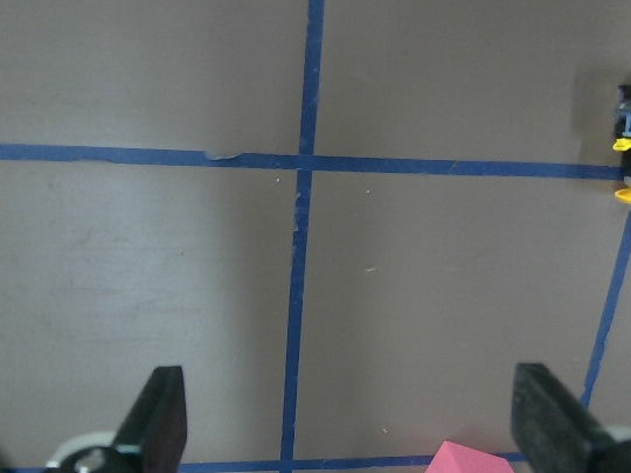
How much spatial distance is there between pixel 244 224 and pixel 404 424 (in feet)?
0.676

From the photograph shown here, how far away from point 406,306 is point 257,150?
155 millimetres

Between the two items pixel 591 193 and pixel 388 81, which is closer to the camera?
pixel 388 81

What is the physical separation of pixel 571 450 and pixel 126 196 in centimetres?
30.3

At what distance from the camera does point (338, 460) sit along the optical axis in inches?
17.06

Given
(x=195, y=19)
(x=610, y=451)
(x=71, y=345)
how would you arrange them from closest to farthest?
(x=610, y=451) → (x=195, y=19) → (x=71, y=345)

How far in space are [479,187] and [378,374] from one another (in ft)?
0.514

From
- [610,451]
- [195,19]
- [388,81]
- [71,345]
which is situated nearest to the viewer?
[610,451]

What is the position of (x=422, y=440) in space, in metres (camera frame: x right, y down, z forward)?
(0.086, 0.164, 0.437)

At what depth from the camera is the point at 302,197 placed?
0.363 metres

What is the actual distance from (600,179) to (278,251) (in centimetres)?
23.0

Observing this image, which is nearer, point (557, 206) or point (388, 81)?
point (388, 81)

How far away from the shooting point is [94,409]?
1.293 ft

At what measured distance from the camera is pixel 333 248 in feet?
1.238

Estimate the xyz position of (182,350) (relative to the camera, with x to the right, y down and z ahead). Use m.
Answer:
(-0.095, 0.082, 0.388)

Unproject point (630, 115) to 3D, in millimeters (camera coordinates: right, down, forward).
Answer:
(205, -79, 358)

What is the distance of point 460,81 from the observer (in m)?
0.352

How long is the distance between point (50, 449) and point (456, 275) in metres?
0.325

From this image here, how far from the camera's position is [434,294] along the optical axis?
15.64 inches

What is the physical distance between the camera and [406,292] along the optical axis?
39.4cm

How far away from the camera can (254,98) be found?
1.117 feet

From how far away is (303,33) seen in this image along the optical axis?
1.089ft

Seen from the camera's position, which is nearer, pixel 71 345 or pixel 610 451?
pixel 610 451
